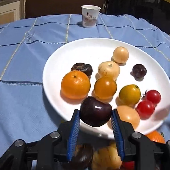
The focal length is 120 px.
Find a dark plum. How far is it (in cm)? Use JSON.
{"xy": [95, 111], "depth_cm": 10.9}
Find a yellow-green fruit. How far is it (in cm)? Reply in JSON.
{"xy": [129, 94], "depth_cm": 18.1}
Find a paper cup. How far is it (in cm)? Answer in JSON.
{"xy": [90, 15], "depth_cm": 39.1}
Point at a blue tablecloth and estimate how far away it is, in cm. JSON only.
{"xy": [18, 63], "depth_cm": 25.3}
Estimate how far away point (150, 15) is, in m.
1.174
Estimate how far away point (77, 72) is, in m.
0.185
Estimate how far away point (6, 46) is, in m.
0.299
